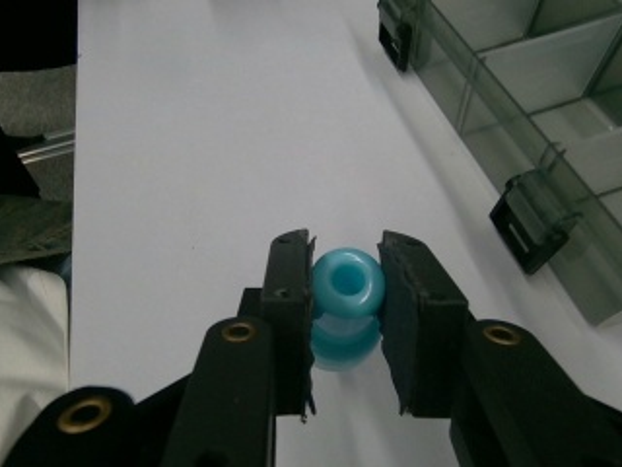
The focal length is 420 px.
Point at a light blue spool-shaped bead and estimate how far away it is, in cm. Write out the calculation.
Pixel: (346, 275)
Endpoints: (346, 369), (349, 250)
Apparent size = √((349 − 346)² + (369 − 250)²) = 119 px
Physical size ≈ 2.8 cm
Depth = focal length × physical size ÷ apparent size = 420 × 2.8 ÷ 119 = 9.9 cm
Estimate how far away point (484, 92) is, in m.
0.15
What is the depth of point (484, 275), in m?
0.16
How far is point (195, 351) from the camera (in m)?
0.15
